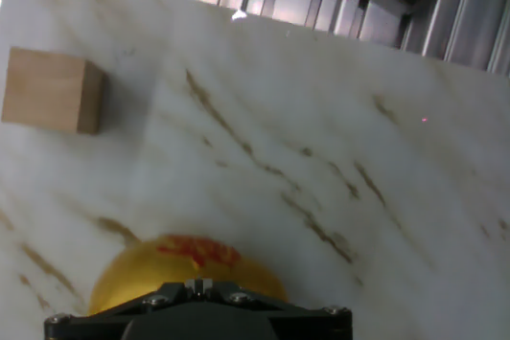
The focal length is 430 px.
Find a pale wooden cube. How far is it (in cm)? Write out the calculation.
Position in the image: (55, 81)
Opposite edges: (6, 84), (101, 98)
Span in the image = √((101 − 6)² + (98 − 84)²) = 96 px
Actual span ≈ 7.5 cm
Distance from the camera = focal length × actual span ÷ span in the image = 430 × 7.5 ÷ 96 = 33.6 cm
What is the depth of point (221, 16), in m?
0.385
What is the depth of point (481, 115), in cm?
38.1
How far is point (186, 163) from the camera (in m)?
0.390
